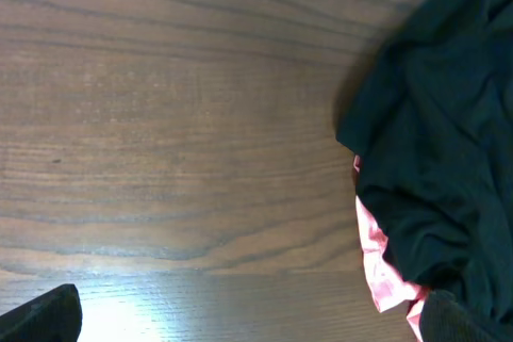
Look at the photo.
- How far must the fingertips go to be at the black garment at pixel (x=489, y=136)?
- Around 31.8 cm.
